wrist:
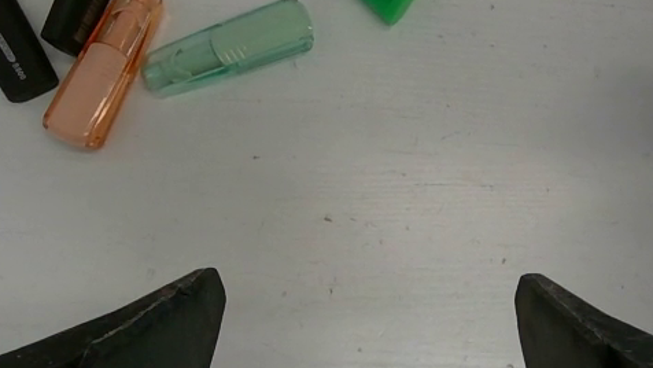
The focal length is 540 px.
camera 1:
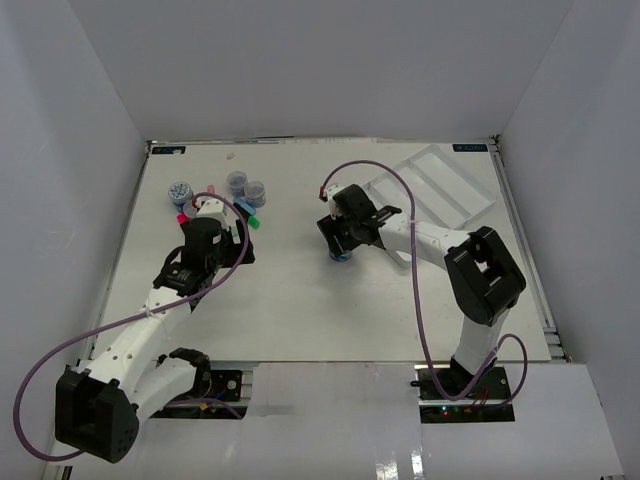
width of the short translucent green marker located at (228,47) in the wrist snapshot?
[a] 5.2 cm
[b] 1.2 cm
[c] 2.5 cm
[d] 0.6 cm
[c]
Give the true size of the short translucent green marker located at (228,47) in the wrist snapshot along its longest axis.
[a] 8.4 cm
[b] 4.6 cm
[a]
